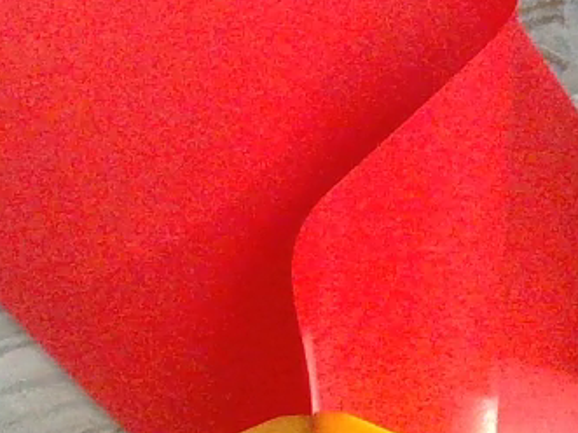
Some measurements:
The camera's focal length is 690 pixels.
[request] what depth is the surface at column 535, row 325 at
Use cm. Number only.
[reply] 12.2
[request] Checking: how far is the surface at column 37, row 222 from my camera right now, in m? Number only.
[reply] 0.094
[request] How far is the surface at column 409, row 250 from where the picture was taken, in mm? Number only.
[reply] 112
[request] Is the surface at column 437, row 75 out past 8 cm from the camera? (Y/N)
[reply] Y.
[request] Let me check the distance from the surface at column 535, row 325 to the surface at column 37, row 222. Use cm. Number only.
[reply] 8.5
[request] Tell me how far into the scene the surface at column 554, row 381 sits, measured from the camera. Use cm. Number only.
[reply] 12.4
